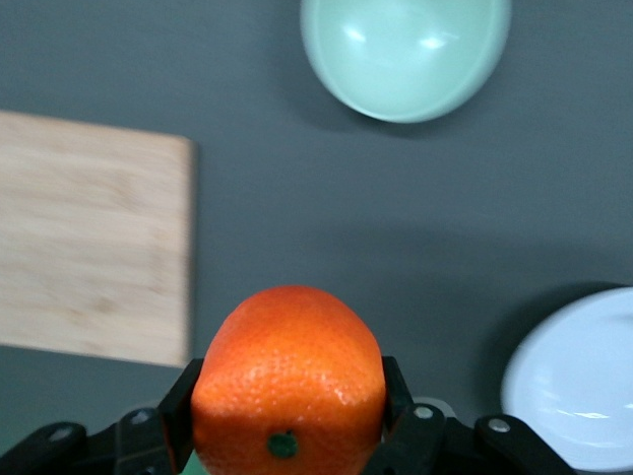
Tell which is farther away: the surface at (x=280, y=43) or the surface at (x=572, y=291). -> surface at (x=572, y=291)
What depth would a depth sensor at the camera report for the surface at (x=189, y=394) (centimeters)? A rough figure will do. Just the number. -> 13
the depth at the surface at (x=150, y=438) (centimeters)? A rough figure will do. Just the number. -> 10
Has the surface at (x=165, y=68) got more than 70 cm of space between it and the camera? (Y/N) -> N
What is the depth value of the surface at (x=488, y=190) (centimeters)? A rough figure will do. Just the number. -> 36
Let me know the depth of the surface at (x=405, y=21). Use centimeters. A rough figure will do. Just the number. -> 31
